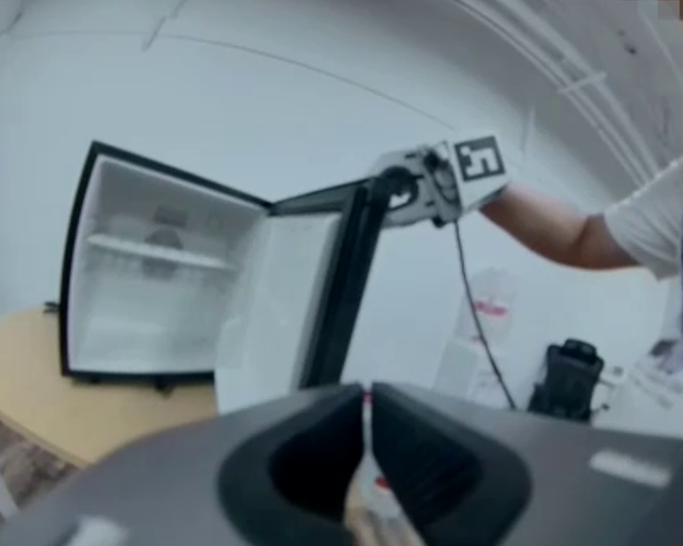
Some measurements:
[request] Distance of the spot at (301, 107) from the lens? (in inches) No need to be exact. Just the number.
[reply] 47
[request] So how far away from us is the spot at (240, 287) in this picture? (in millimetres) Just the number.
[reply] 628
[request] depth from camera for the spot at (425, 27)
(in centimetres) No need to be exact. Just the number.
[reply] 122
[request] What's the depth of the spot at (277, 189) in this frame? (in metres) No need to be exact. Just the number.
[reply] 1.22
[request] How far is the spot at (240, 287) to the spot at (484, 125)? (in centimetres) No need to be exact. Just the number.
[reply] 176
